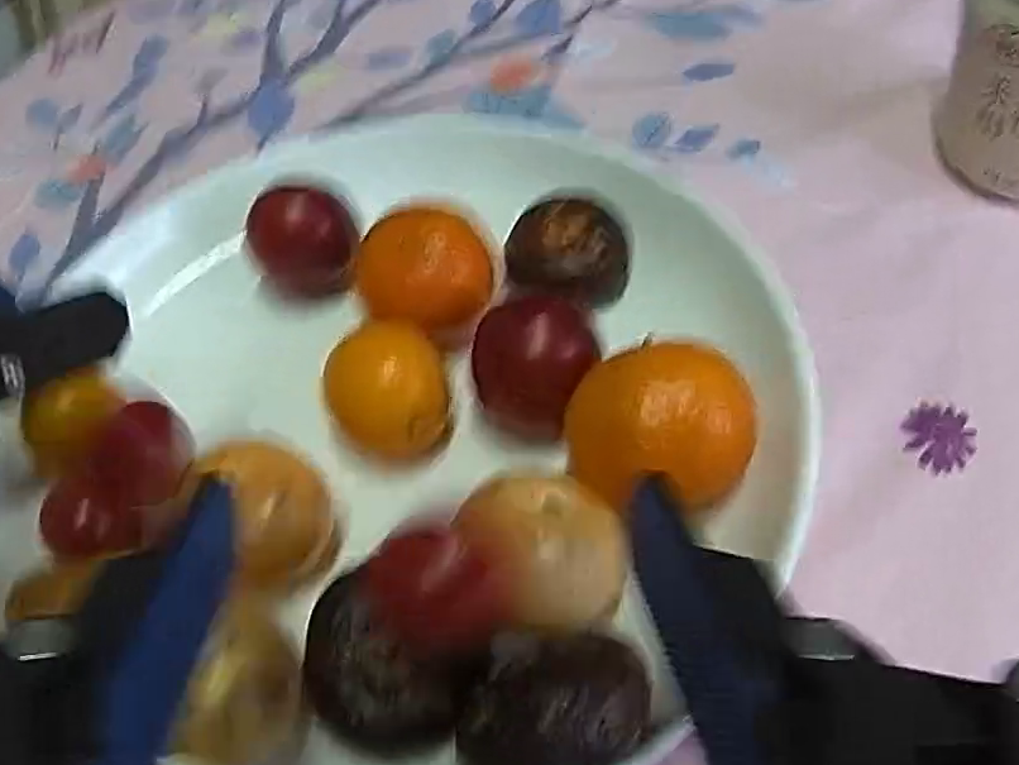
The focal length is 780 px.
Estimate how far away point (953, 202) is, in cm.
26.2
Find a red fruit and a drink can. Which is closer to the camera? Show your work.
Red fruit: at (531, 347), depth: about 20.3 cm
Drink can: at (1015, 101), depth: about 22.7 cm
Comparison: 20.3 < 22.7
Answer: red fruit
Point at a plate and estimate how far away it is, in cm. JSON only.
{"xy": [237, 359], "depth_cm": 26.3}
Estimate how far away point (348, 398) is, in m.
0.208
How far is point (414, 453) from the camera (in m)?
0.213
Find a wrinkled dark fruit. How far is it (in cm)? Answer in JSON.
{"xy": [559, 707], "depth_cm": 12.7}
